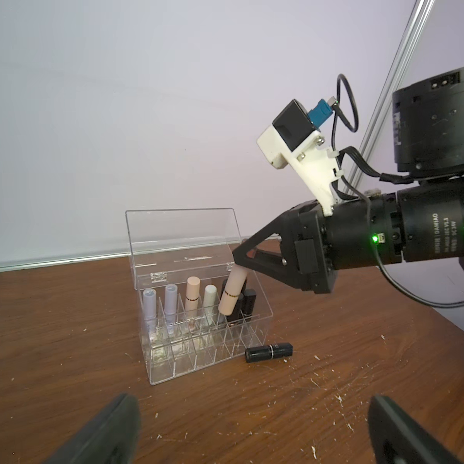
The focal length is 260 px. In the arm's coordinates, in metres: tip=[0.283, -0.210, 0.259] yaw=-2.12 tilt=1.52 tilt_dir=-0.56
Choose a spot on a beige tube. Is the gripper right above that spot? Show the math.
Beige tube: pixel (237, 276)
Going straight down, the gripper lands: below the image
Gap right in the image ≈ 0.004 m
Gap up in the image ≈ 0.187 m
Image right, in the arm's axes = (cos(yaw), sin(yaw)) = (cos(-2.12), sin(-2.12)) = (-0.522, -0.853)
Image up, in the arm's axes = (-sin(yaw), cos(yaw)) = (0.853, -0.522)
Move = gap right × image right + gap up × image up = 0.004 × (-0.522, -0.853) + 0.187 × (0.853, -0.522) = (0.157, -0.101) m
New position = tip + move = (0.283, -0.210) + (0.157, -0.101) = (0.440, -0.311) m
Distance to move = √(0.157² + (-0.101)²) = 0.187 m
Lined up (within 0.02 m)? 0.187 ≥ 0.02, so no
